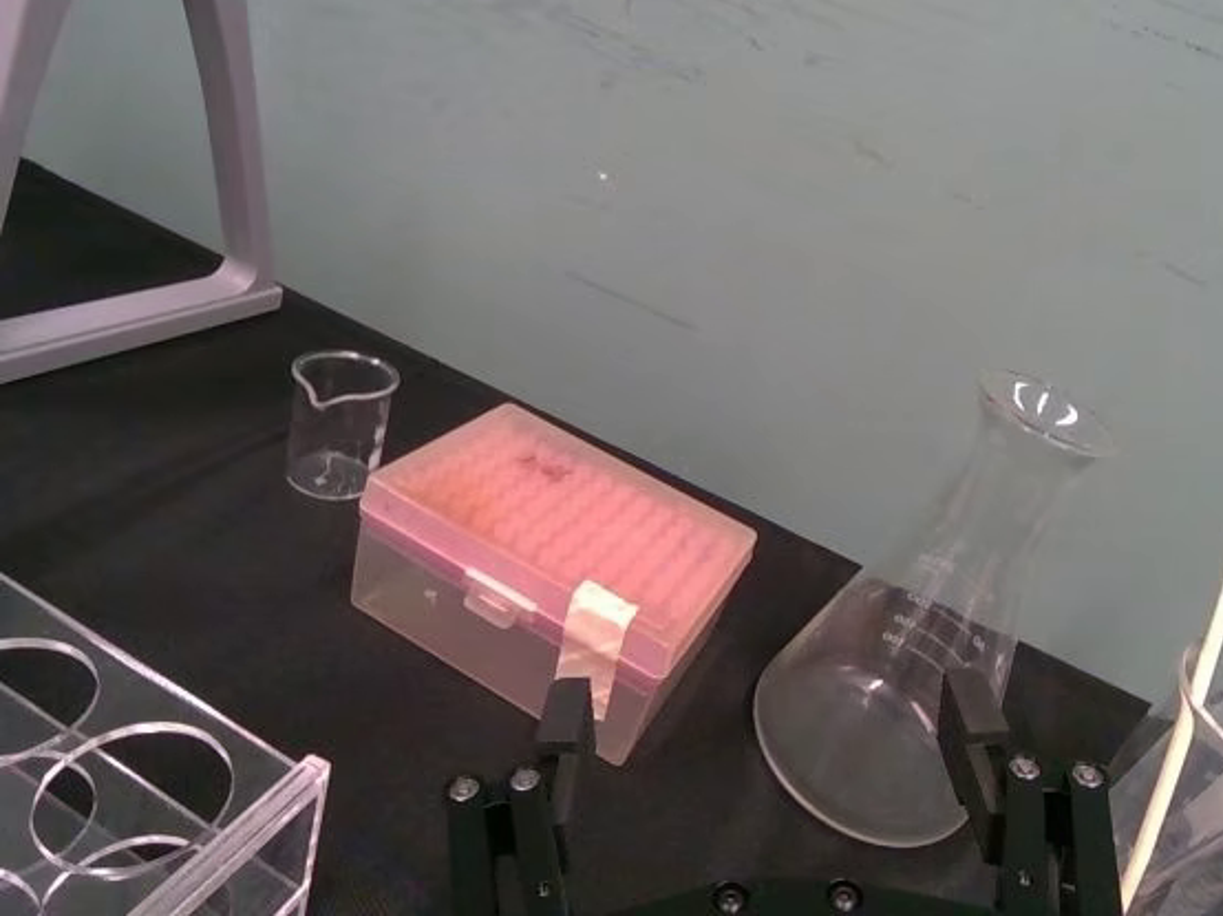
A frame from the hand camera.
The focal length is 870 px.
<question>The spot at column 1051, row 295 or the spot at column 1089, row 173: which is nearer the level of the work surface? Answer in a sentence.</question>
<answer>It's the spot at column 1051, row 295.</answer>
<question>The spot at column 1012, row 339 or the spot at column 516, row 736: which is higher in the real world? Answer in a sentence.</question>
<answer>The spot at column 1012, row 339 is higher.</answer>
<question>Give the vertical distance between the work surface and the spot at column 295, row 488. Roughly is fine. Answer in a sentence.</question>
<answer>It's 0 mm up.</answer>
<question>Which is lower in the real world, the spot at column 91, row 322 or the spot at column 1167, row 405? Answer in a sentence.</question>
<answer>The spot at column 91, row 322 is lower.</answer>
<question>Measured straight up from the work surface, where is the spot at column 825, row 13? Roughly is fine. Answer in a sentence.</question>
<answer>It's 223 mm up.</answer>
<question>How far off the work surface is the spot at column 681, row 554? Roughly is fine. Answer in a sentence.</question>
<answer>Its height is 50 mm.</answer>
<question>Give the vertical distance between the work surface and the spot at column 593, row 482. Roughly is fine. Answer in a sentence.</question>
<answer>It's 51 mm up.</answer>
